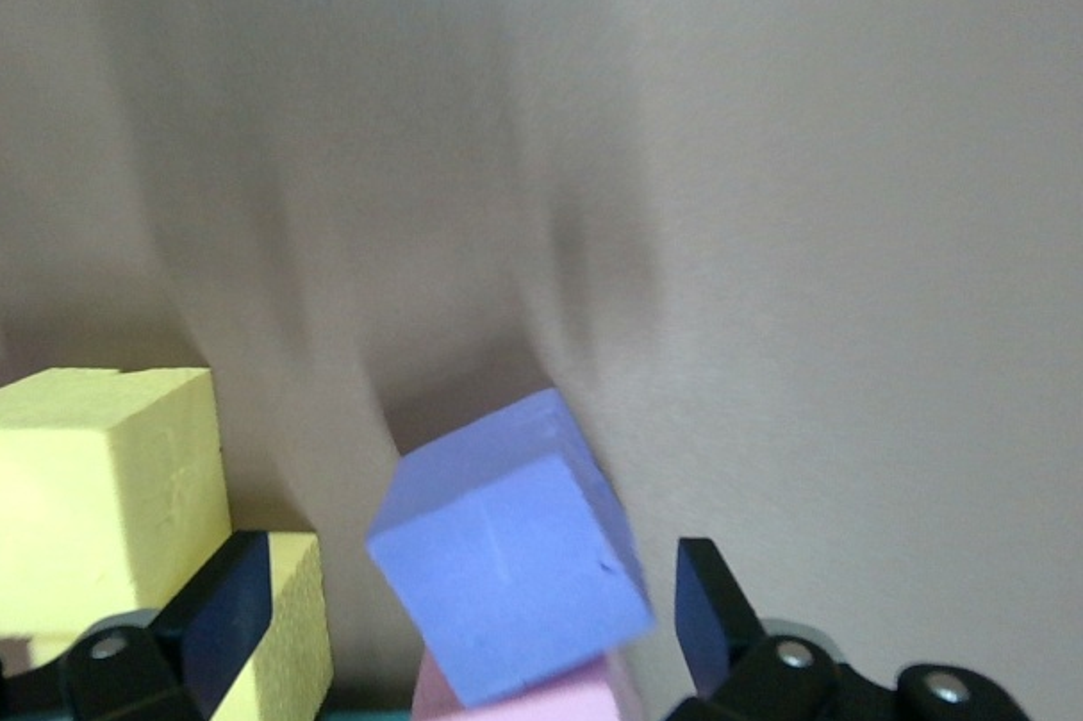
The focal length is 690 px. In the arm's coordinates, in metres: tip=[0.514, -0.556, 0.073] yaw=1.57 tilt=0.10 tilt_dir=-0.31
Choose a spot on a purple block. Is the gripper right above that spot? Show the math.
Purple block: at (502, 543)
Where the gripper would land: (474, 572)
Error right in the image ≈ 0.007 m
Error up in the image ≈ 0.009 m
Image right, in the arm's axes = (cos(yaw), sin(yaw)) = (cos(1.57), sin(1.57)) = (0.001, 1.000)
Image up, in the arm's axes = (-sin(yaw), cos(yaw)) = (-1.000, 0.001)
Move = error right × image right + error up × image up = 0.007 × (0.001, 1.000) + 0.009 × (-1.000, 0.001) = (-0.009, 0.007) m
Goal = tip + move = (0.514, -0.556) + (-0.009, 0.007) = (0.505, -0.549) m
Length of the move = √((-0.009)² + 0.007²) = 0.011 m
Lined up (within 0.02 m)? 0.011 < 0.02, so yes
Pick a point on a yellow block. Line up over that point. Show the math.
Yellow block: at (86, 491)
Where the gripper would land: (474, 572)
Error right in the image ≈ -0.106 m
Error up in the image ≈ 0.012 m
Image right, in the arm's axes = (cos(yaw), sin(yaw)) = (cos(1.57), sin(1.57)) = (0.001, 1.000)
Image up, in the arm's axes = (-sin(yaw), cos(yaw)) = (-1.000, 0.001)
Move = error right × image right + error up × image up = -0.106 × (0.001, 1.000) + 0.012 × (-1.000, 0.001) = (-0.012, -0.106) m
Goal = tip + move = (0.514, -0.556) + (-0.012, -0.106) = (0.502, -0.662) m
Length of the move = √((-0.012)² + (-0.106)²) = 0.107 m
Lined up already (within 0.02 m)? 0.107 ≥ 0.02, so no
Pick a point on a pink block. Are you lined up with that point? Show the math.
Pink block: at (593, 696)
Where the gripper would land: (474, 572)
Error right in the image ≈ 0.028 m
Error up in the image ≈ -0.033 m
Image right, in the arm's axes = (cos(yaw), sin(yaw)) = (cos(1.57), sin(1.57)) = (0.001, 1.000)
Image up, in the arm's axes = (-sin(yaw), cos(yaw)) = (-1.000, 0.001)
Move = error right × image right + error up × image up = 0.028 × (0.001, 1.000) + (-0.033) × (-1.000, 0.001) = (0.033, 0.028) m
Goal = tip + move = (0.514, -0.556) + (0.033, 0.028) = (0.547, -0.528) m
Length of the move = √(0.033² + 0.028²) = 0.043 m
Lined up (within 0.02 m)? 0.043 ≥ 0.02, so no
